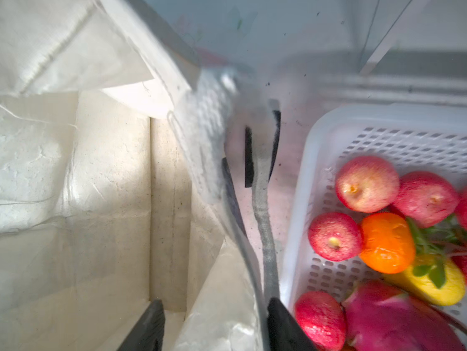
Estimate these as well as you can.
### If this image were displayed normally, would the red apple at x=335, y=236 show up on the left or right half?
Right.

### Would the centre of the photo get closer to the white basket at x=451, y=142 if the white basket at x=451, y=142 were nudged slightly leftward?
Yes.

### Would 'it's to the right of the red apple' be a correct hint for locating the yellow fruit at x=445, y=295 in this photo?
Yes.

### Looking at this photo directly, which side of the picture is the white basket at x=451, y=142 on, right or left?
Right.

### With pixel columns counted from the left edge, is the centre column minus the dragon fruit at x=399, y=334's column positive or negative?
Negative.

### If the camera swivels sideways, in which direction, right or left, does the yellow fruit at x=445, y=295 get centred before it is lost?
Right.

